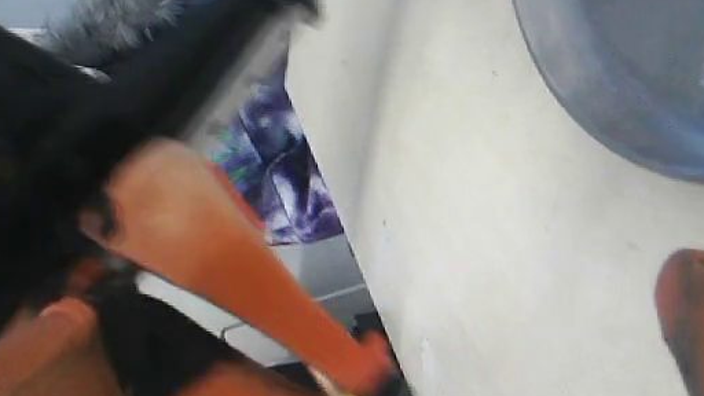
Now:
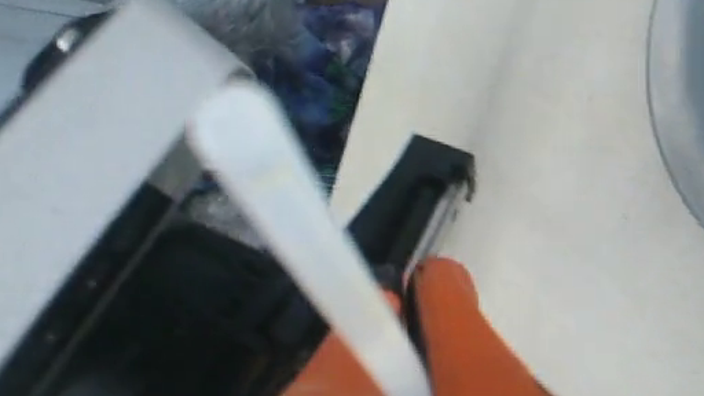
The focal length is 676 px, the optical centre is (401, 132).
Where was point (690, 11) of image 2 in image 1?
out of view
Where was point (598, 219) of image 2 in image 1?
[475, 76]
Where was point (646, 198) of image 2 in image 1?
[511, 48]
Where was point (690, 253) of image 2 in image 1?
[544, 105]
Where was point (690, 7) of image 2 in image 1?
out of view
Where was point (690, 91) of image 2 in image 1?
out of view
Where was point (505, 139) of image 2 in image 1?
out of view
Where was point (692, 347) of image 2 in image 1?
[545, 204]
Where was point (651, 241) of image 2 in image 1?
[514, 95]
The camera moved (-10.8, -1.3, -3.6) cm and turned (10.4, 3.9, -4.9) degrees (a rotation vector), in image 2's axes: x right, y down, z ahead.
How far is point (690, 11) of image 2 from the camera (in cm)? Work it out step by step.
In image 1: out of view, so can't triangulate
Depth by eye: about 37.4 cm
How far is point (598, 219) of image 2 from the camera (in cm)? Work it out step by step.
In image 1: (475, 76)
Lens distortion: small
Corrected for the turn = (475, 76) rotated by (-10.4, -3.9, 4.9) degrees = (428, 203)
Disparity in x = 428 - 598 = -170 px
Pixels from centre = 428 - 401 = 27 px
Depth = (focal length * move right - pixels from centre * move ahead) / disparity = (676 * (-10.8) - 27 * (-3.6)) / (-170) = (-7300.8 - (-97.2)) / (-170) = -7203.6 / (-170) = 42.4 cm
